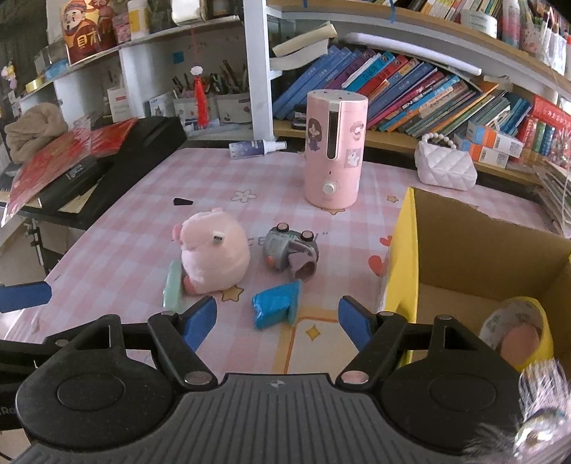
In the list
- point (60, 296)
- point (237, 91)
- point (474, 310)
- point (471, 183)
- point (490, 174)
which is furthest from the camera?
point (237, 91)

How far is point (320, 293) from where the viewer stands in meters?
0.28

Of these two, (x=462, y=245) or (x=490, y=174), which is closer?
(x=462, y=245)

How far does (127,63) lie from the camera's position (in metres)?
0.55

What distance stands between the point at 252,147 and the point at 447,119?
17.50 inches

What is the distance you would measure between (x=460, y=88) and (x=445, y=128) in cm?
10.9

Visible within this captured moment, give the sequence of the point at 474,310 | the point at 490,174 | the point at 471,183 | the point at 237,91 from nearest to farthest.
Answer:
the point at 474,310 < the point at 471,183 < the point at 490,174 < the point at 237,91

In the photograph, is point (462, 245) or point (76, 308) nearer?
point (462, 245)

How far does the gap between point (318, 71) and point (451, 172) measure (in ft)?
1.14

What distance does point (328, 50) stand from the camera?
18.22 inches

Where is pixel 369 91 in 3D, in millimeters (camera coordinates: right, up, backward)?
(205, 318, -494)

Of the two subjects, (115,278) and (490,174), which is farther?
(490,174)

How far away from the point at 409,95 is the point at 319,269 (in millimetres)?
452

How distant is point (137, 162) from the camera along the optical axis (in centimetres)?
48.9

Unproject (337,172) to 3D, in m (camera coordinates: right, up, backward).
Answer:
(0.083, 0.087, -0.346)

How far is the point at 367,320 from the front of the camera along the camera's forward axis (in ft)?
0.32

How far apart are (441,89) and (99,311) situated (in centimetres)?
72.5

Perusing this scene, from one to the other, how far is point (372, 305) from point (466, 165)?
0.37m

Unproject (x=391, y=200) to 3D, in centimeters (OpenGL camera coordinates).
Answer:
(19.1, 6.0, -40.6)

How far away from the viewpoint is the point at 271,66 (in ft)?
1.54

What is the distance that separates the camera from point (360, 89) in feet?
1.63

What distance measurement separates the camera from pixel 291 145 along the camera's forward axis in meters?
0.56

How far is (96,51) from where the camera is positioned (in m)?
0.53
